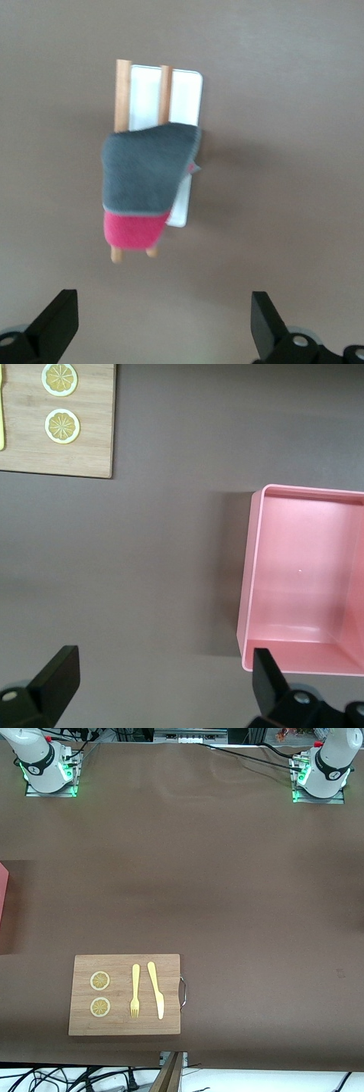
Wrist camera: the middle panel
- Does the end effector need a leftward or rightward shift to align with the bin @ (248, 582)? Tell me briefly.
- Compared with the jaws, the bin @ (248, 582) is off to the right.
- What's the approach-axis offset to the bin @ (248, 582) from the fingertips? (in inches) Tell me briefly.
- For the fingertips to be even with the bin @ (248, 582), the arm must advance 14.3 in.
